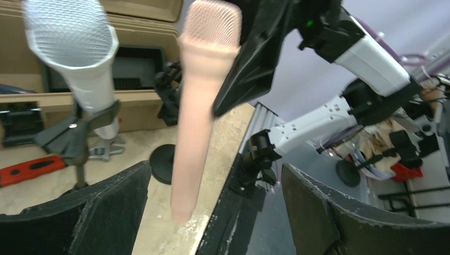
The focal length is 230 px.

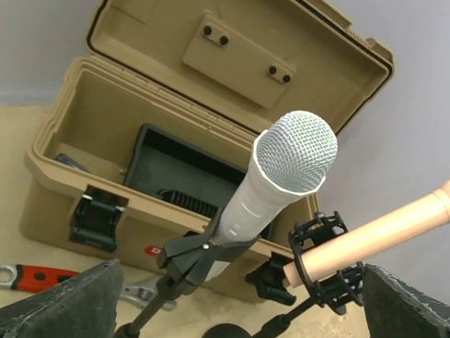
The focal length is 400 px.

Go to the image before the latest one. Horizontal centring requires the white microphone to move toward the right.
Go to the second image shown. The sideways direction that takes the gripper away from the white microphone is left.
